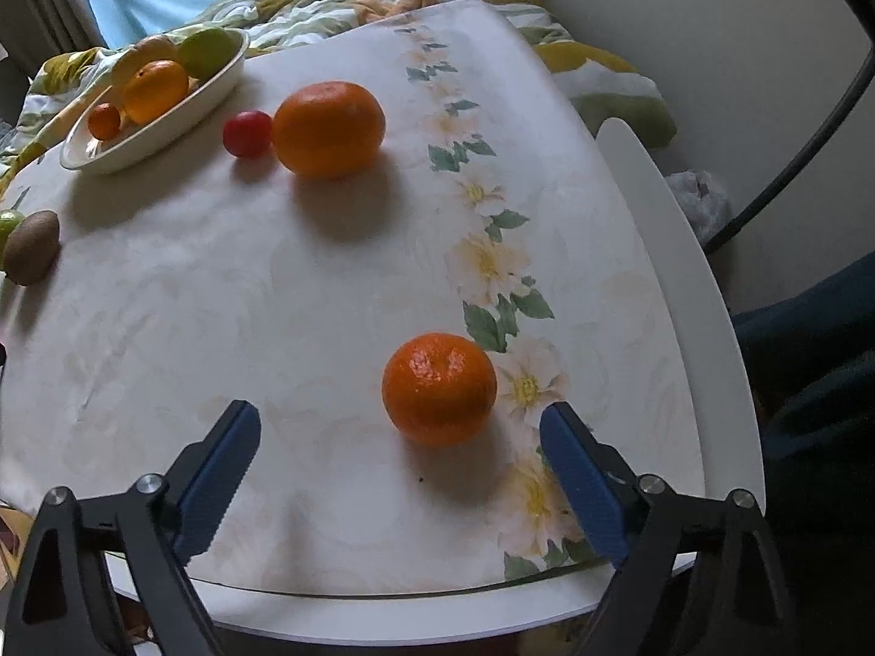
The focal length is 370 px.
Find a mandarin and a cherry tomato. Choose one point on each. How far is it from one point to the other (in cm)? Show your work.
Mandarin: pixel (439, 387), depth ≈ 10.7 cm
Cherry tomato: pixel (244, 133), depth ≈ 18.7 cm
Difference across the image ≈ 16.1 cm
Depth difference = 18.7 - 10.7 = 8.0 cm
Straight-line distance = √(difference across the image² + depth difference²) = √(16.1² + 8.0²) = 18.0 cm
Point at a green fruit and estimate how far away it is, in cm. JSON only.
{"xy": [207, 51], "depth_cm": 22.7}
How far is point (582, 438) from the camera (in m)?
0.08
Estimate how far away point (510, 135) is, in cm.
19.2
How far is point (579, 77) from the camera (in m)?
0.38
